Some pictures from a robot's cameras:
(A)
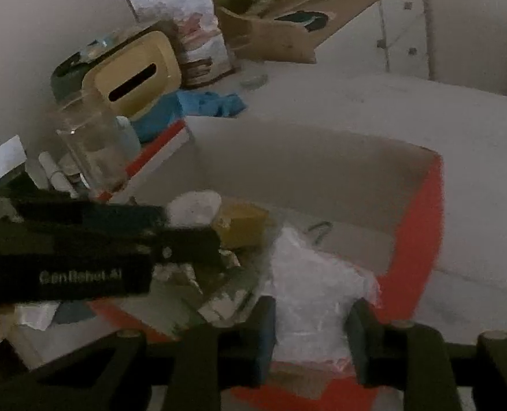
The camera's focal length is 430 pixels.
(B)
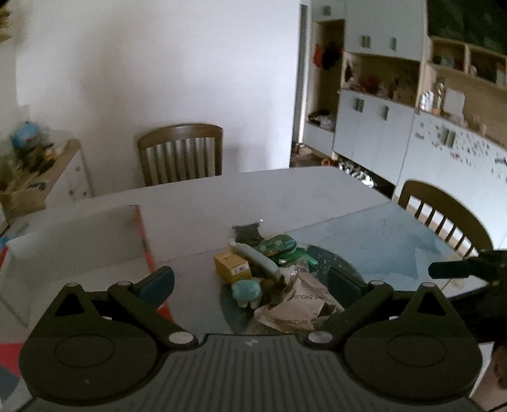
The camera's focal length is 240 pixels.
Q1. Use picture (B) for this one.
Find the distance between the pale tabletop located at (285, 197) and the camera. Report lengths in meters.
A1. 0.594

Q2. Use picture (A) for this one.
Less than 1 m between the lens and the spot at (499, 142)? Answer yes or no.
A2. yes

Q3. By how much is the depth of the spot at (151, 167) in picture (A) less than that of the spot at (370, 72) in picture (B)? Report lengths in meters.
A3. 1.715

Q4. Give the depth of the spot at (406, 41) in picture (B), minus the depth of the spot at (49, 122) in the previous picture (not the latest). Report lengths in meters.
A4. 0.634

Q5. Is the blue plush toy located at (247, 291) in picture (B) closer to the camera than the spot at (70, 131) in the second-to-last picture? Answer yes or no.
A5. yes

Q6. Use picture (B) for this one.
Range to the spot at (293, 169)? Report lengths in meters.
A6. 0.744

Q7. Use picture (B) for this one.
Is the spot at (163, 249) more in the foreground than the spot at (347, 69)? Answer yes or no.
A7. yes

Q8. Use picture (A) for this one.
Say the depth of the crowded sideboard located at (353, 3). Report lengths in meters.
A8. 0.831

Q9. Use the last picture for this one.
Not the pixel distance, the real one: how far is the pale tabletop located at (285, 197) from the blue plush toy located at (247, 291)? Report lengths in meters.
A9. 0.338

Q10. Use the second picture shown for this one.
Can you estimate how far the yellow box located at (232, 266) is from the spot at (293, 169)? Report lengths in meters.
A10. 0.498

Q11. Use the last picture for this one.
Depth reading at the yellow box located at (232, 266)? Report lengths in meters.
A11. 0.322

